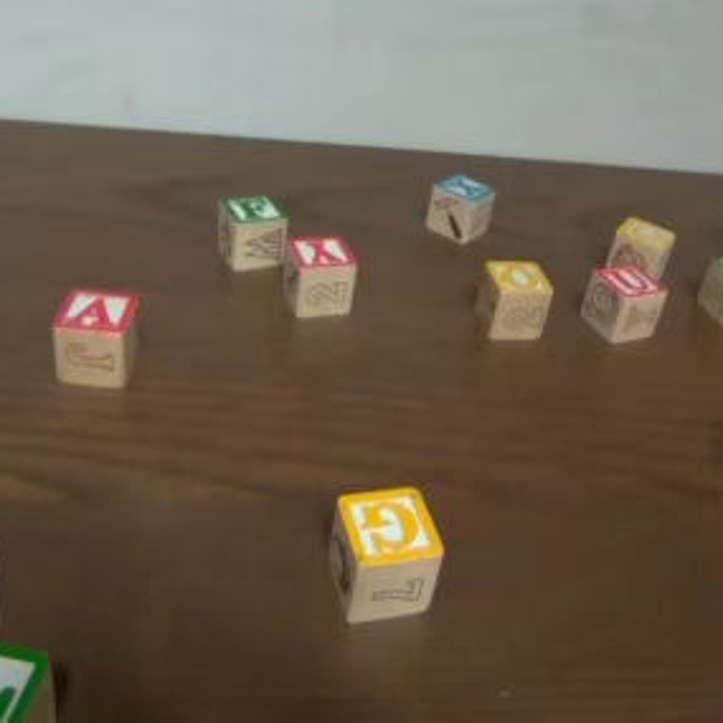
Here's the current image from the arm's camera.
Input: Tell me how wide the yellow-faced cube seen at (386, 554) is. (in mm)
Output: Approx. 40 mm
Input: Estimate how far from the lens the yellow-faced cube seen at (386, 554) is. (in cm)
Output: Approx. 26.8 cm
